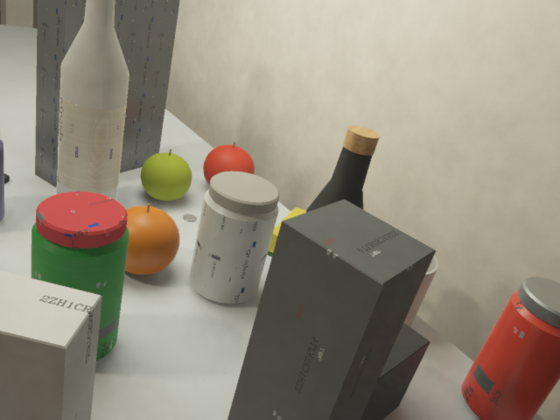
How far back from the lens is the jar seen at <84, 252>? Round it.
Roughly 37 cm

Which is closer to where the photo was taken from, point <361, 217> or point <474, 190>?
Point <361, 217>

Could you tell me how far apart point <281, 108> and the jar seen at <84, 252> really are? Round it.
Roughly 62 cm

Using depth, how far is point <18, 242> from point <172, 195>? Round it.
Roughly 21 cm

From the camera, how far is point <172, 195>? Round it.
Roughly 70 cm

